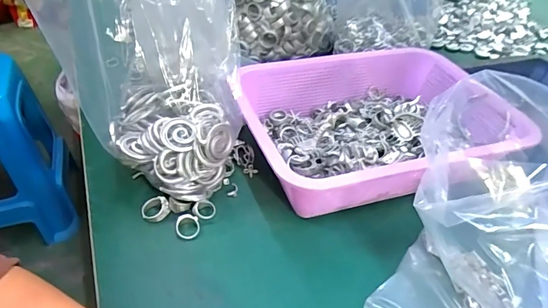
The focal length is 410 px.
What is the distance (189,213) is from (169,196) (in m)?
0.027

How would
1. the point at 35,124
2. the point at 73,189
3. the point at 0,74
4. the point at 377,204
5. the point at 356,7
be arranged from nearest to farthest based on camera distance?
the point at 377,204 → the point at 356,7 → the point at 0,74 → the point at 35,124 → the point at 73,189

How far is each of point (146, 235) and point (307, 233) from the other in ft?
0.528

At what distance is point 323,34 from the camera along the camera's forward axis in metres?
0.651

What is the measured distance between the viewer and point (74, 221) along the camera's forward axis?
1222 millimetres

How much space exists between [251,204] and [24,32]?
2.205 metres

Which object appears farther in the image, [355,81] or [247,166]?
[355,81]

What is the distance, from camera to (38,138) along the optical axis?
135.4cm

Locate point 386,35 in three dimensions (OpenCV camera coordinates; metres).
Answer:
(0.166, -0.175, 0.612)

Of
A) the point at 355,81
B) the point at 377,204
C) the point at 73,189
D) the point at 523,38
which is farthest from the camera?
the point at 73,189

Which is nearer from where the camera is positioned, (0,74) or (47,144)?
(0,74)

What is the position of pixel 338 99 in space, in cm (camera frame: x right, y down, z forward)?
(8.8, -7.5, 56.4)

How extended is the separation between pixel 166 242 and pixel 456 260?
276mm

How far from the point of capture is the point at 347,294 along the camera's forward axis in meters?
0.366

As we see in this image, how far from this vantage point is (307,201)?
0.385m

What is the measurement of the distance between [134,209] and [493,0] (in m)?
0.889

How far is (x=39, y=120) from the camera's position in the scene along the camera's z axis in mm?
1313

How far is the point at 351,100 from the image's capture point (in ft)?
1.832

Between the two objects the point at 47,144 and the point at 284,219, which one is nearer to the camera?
the point at 284,219

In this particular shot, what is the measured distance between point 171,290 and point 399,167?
0.766 feet

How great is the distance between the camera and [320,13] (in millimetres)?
617

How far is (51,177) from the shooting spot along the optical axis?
115.9cm

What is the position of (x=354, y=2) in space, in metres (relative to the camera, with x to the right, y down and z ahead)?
(0.120, -0.227, 0.622)
